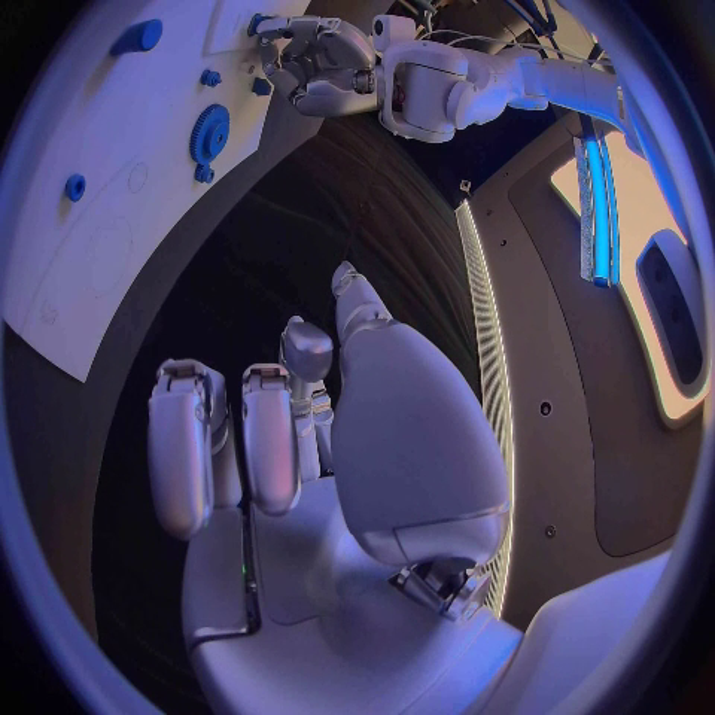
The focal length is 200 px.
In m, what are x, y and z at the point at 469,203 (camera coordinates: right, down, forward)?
(1.717, -1.796, 2.298)

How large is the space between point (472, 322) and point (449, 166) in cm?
207.0

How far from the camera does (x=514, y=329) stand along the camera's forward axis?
1289mm

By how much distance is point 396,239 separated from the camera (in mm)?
1176

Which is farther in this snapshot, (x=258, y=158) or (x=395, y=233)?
(x=395, y=233)

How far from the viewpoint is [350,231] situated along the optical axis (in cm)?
93.9

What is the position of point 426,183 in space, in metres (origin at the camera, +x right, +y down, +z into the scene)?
(0.941, -1.746, 2.066)

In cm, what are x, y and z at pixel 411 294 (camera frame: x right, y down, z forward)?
(34.5, -29.1, 110.2)

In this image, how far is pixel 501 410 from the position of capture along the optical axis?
1.162m

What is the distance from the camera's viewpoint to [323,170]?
95.8 centimetres

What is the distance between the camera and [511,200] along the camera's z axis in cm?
159.2

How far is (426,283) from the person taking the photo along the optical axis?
123.5 cm

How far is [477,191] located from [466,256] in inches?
46.12

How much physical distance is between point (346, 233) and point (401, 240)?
468 millimetres

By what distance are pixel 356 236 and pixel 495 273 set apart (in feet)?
5.033

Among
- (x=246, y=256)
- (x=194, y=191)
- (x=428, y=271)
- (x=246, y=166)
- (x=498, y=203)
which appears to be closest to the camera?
(x=194, y=191)

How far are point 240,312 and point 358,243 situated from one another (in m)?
0.642

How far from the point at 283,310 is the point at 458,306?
4.440ft

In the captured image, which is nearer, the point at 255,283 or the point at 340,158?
the point at 255,283

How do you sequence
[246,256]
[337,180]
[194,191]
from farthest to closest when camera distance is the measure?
[337,180], [246,256], [194,191]

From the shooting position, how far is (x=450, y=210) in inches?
91.89

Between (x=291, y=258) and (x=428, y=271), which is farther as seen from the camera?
(x=428, y=271)

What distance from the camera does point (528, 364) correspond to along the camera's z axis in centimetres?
111.6
